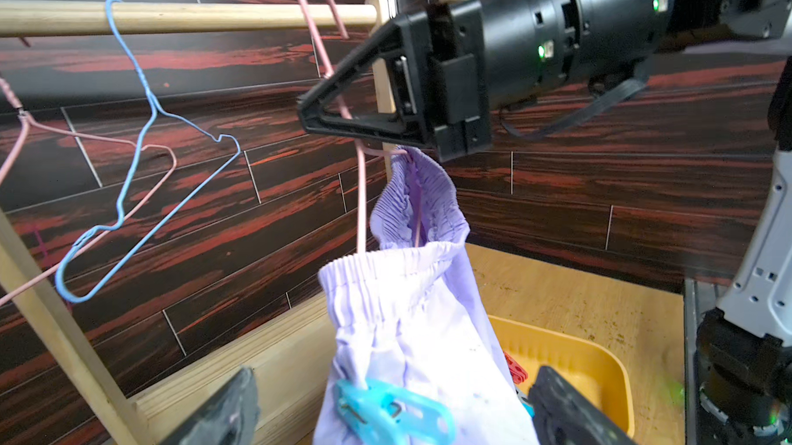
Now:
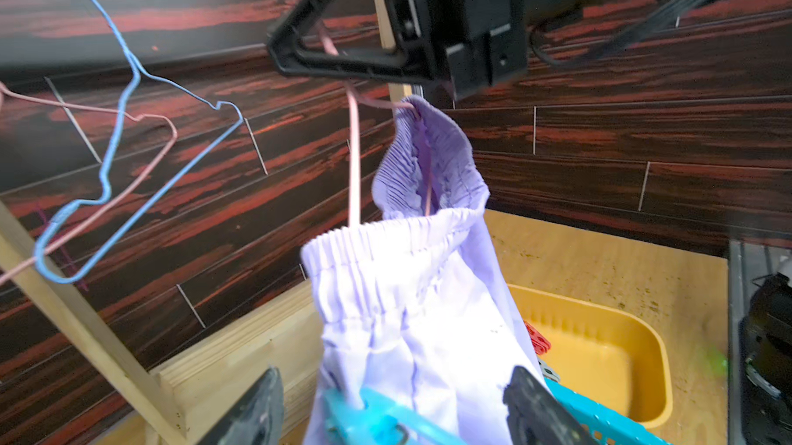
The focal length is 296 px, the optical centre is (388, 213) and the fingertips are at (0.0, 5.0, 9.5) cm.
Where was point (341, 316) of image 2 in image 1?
[351, 321]
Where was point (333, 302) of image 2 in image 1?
[346, 311]
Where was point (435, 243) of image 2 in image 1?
[423, 269]
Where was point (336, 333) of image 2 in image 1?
[347, 334]
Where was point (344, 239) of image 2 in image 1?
[355, 262]
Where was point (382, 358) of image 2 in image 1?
[381, 356]
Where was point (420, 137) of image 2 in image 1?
[411, 177]
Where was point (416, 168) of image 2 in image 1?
[408, 204]
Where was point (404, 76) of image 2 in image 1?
[402, 139]
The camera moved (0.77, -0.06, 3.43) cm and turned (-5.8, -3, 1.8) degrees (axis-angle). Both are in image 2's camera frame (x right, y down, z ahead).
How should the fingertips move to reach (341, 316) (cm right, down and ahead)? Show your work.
In image 1: (351, 321)
Lens distortion: small
With the camera's turn undone = (351, 321) rotated by (5.8, 3, -1.8) degrees = (370, 289)
Disparity in x = 370 − 341 = 29 px
Pixels from centre = 370 − 388 = -18 px
Depth = (focal length × move right − pixels from centre × move ahead) ÷ disparity = (296 × 0.77 − (-18) × 3.43) ÷ 29 = (227.92 − (-61.74)) ÷ 29 = 289.66 ÷ 29 = 10.0 cm
Right of the camera ≈ -1.6 cm
Down from the camera ≈ 3.3 cm
Offset = (right, down, depth) − fingertips = (-1.6, 3.3, 10.0) − (0.0, 5.0, 9.5) = (-1.6, -1.7, 0.5) cm
If I closed now, would that point be between the fingertips? maybe
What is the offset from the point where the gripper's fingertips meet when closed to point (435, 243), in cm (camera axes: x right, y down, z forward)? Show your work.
In image 1: (423, 269)
Lens distortion: small
With the camera's turn undone = (423, 269) rotated by (5.8, 3, -1.8) degrees = (440, 237)
Disparity in y = 237 − 243 = -6 px, too small to triangulate
Depth by eye ≈ 13.1 cm
Right of the camera = (x − centre x) × depth ÷ focal length = (435 − 388) × 13.1 ÷ 296 = 2.1 cm
Down from the camera = (y − centre y) × depth ÷ focal length = (243 − 213) × 13.1 ÷ 296 = 1.3 cm
Offset = (right, down, depth) − fingertips = (2.1, 1.3, 13.1) − (0.0, 5.0, 9.5) = (2.1, -3.7, 3.6) cm
If I closed now, would that point be between the fingertips? no
